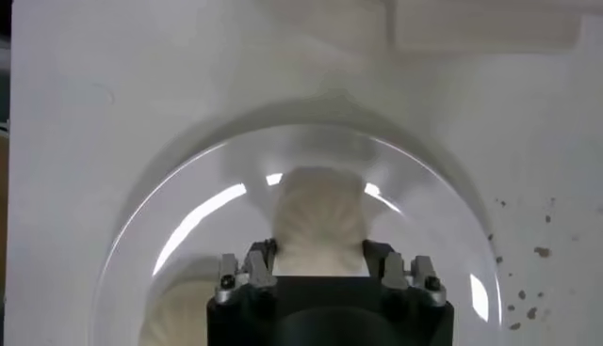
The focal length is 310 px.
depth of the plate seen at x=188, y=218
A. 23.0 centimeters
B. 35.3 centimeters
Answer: A.
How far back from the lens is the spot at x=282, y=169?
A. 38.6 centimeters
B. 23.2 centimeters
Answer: B.
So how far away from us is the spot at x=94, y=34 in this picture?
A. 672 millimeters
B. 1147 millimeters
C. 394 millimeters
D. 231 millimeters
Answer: D.
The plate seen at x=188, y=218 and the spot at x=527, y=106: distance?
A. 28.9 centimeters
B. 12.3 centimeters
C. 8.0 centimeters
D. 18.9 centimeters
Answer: A.
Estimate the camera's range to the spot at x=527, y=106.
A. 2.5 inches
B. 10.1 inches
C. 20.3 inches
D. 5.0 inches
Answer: B.
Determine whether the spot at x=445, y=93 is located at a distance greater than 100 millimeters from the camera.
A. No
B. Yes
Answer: B.
